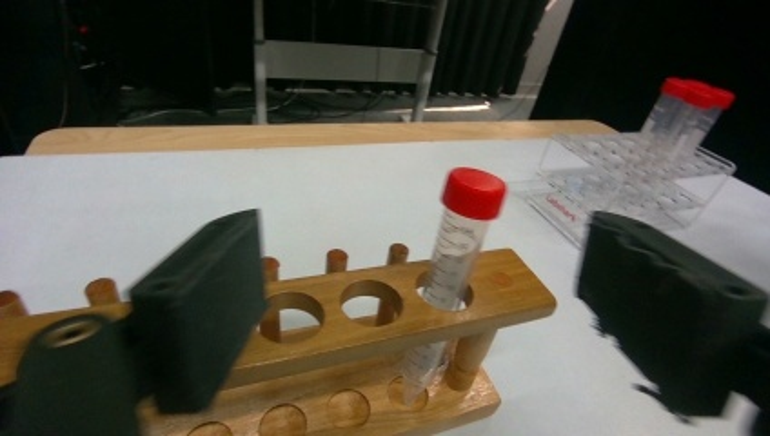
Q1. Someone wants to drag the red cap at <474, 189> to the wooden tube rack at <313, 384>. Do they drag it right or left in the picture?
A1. Left.

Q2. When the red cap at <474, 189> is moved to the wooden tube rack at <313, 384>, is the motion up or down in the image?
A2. Down.

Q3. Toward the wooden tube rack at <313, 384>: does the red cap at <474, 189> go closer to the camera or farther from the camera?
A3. Farther.

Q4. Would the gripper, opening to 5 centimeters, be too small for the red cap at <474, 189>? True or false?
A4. False.

